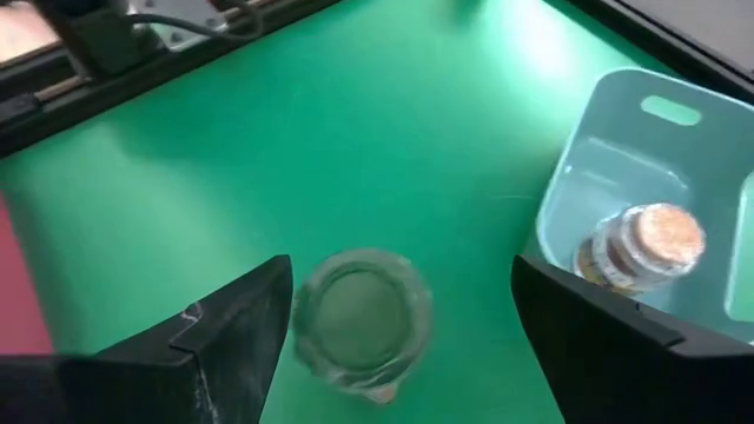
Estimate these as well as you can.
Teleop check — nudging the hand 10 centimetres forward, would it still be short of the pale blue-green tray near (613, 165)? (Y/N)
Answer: Y
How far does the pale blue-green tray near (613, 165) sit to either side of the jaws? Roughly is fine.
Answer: Right 16 centimetres
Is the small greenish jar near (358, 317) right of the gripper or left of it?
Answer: Left
